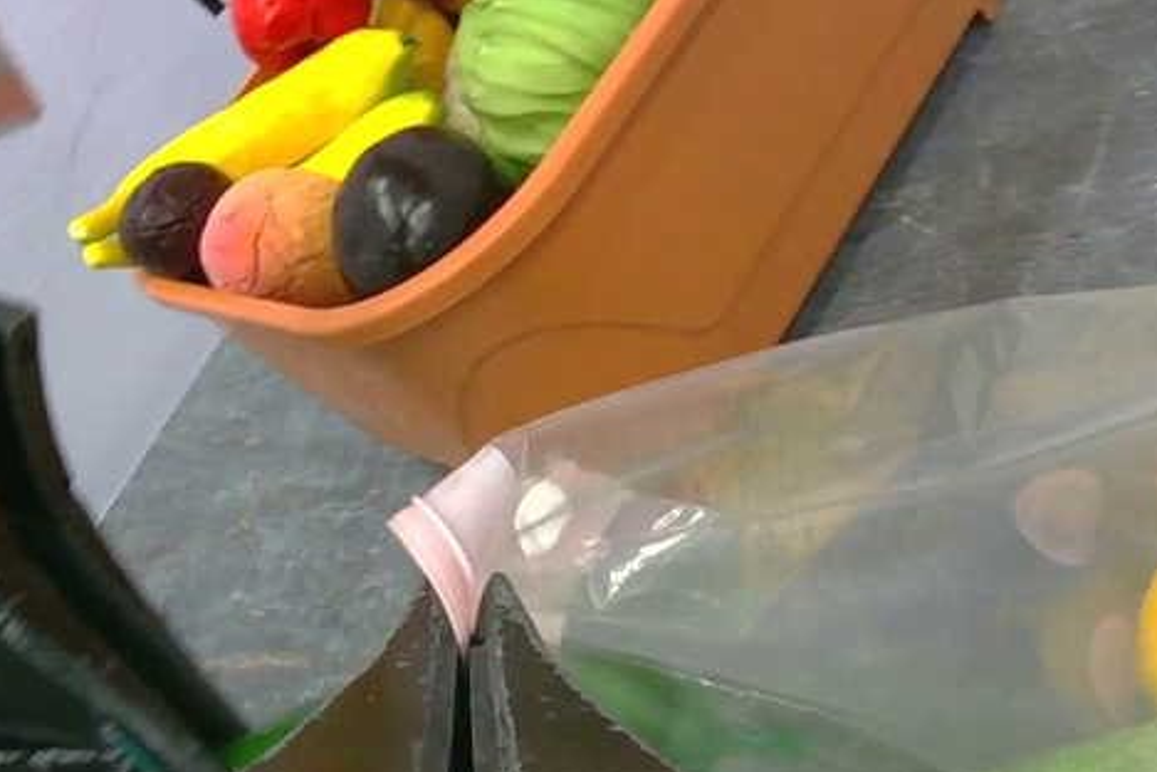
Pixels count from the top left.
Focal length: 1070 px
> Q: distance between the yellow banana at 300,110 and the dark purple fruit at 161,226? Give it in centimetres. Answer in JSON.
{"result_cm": 7.4}
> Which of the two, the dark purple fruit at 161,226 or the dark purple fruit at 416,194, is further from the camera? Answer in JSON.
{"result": "dark purple fruit at 161,226"}
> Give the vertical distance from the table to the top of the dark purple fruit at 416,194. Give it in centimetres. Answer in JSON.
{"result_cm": 18.6}
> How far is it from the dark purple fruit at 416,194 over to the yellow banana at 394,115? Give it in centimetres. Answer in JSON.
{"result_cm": 9.0}
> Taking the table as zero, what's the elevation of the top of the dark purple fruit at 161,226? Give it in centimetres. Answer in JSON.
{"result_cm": 19.5}
